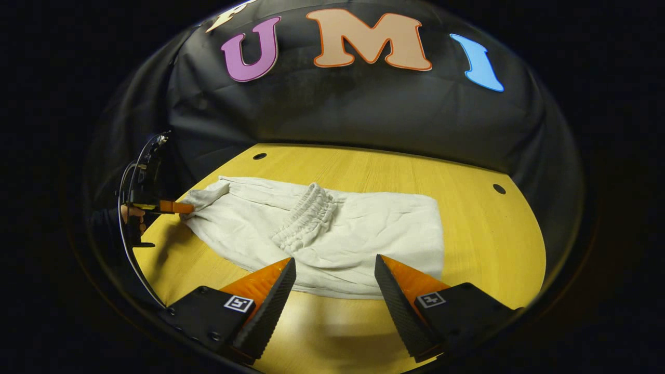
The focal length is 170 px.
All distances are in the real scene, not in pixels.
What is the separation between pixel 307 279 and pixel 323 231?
0.320 feet

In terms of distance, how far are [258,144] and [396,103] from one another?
690mm

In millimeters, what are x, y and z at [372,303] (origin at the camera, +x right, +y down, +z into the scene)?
(54, 178, 179)

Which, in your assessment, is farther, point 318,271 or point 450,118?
point 450,118

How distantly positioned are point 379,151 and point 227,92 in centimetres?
70.1

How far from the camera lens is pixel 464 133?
39.6cm

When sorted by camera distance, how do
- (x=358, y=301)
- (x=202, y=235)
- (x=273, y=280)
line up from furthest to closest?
(x=202, y=235)
(x=358, y=301)
(x=273, y=280)

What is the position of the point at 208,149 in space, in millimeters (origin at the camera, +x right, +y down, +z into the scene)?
(-598, -225, 608)

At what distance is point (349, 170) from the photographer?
491 mm

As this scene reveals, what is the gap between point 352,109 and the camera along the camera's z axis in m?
0.483

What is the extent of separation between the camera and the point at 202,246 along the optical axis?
0.260m

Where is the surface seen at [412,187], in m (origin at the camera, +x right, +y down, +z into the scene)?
(0.206, -0.010, 0.397)

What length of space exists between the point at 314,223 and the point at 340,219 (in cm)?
6.3

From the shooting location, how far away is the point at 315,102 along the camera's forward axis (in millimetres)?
491

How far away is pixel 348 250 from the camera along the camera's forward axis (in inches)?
8.91

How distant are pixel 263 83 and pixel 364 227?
63.1cm

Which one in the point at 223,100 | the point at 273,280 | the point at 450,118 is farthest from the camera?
the point at 223,100

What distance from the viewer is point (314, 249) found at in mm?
231

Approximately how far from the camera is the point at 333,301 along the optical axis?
0.613ft

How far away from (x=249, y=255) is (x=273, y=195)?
20.0 cm

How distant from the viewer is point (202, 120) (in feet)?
1.718

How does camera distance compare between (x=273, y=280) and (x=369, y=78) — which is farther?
(x=369, y=78)

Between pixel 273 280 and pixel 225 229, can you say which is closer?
pixel 273 280
